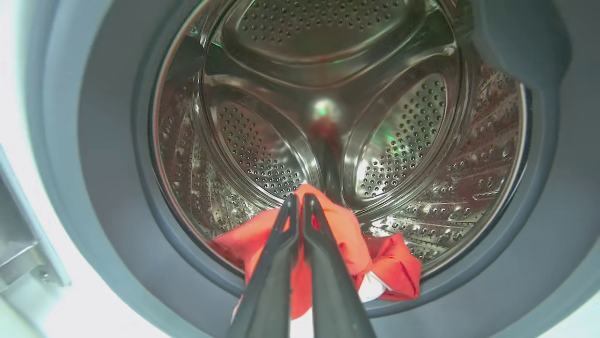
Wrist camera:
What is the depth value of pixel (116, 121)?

13.2 cm.

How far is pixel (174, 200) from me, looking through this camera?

22.5 cm.

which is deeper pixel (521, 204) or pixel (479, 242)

Pixel (479, 242).

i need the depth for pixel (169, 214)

21.3 cm.

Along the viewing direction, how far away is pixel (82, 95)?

10.1 cm.

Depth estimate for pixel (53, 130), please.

10.5 cm.

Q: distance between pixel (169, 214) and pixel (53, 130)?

12.6 cm.

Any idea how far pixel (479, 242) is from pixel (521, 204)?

5.0 cm.

